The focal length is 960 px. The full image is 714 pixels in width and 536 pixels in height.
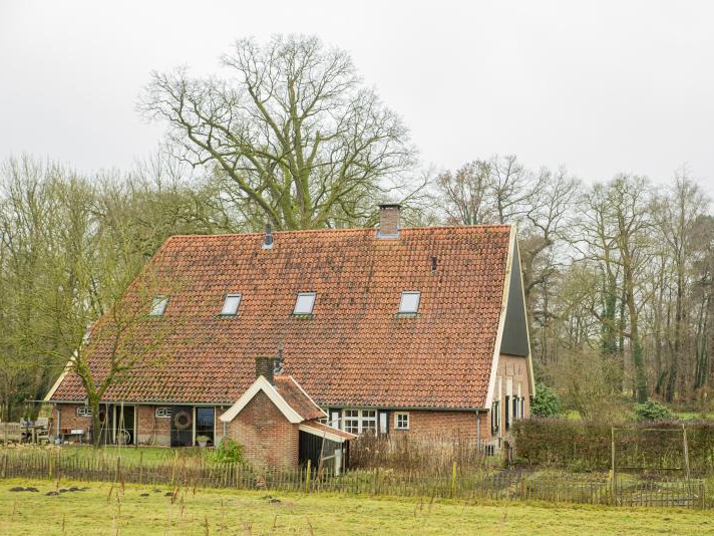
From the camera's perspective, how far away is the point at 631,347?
46672mm

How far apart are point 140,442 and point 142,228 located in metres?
12.5

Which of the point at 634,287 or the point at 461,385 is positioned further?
the point at 634,287

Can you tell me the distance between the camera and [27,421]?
106 ft

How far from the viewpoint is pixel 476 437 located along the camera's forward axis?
25.9 m

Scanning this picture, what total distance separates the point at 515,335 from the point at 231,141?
16289mm

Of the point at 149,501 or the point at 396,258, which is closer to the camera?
the point at 149,501

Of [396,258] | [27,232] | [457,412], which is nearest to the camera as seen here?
[457,412]

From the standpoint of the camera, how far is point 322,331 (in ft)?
97.0

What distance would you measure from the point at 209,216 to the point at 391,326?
48.9ft

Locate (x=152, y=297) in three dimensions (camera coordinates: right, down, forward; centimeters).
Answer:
(-599, 87, 2833)

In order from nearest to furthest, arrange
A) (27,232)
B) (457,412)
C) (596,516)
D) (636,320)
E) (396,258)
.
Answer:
(596,516) < (457,412) < (396,258) < (27,232) < (636,320)

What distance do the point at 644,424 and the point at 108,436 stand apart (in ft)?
51.8

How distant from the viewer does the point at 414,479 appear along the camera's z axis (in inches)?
801

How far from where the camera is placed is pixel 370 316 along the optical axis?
2958 centimetres

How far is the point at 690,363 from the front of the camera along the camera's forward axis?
4948 centimetres

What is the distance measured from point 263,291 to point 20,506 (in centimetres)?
1392

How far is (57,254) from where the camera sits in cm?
3284

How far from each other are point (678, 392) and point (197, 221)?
26.5 meters

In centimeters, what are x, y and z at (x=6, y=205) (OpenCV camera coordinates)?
(-1363, -244, 3761)

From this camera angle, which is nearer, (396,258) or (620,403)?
(396,258)

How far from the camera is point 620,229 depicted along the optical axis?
4481 centimetres

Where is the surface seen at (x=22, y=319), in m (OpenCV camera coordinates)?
(-10.54, 1.63, 30.46)
